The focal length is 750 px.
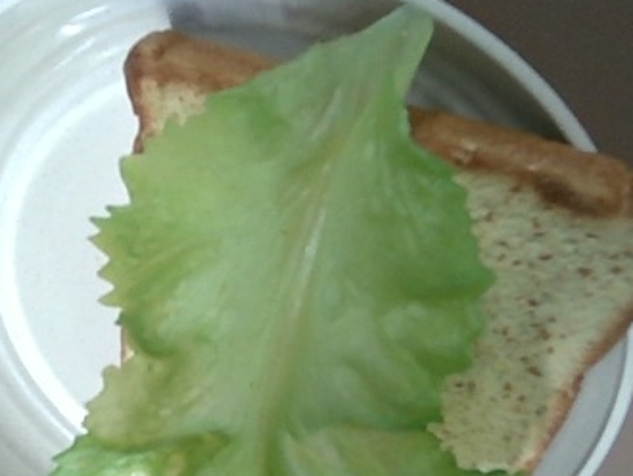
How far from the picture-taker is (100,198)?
19.7 centimetres

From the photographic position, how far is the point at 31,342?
0.221 meters

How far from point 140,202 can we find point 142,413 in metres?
0.040

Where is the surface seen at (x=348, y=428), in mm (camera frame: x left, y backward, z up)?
(-6, -135, -35)

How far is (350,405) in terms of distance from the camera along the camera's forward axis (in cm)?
13.4

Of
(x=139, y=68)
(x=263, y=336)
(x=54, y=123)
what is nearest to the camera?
(x=263, y=336)

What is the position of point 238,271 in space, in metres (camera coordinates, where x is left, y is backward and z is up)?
(0.014, -0.135, -0.006)

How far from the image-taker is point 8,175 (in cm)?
19.2

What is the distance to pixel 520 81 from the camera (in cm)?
15.5

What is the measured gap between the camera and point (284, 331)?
133 millimetres

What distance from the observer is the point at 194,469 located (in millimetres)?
134

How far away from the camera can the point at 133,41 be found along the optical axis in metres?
0.173

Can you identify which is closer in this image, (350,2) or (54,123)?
(350,2)

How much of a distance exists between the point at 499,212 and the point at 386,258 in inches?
1.14

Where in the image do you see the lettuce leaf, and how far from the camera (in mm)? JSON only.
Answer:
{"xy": [288, 315], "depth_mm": 133}

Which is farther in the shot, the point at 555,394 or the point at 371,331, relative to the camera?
the point at 555,394

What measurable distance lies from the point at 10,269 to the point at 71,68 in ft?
0.216

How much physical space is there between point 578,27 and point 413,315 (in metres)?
0.080
